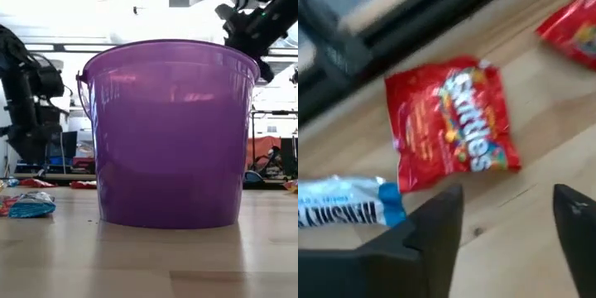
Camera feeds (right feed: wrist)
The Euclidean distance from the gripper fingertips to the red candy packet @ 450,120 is 6.4 centimetres.
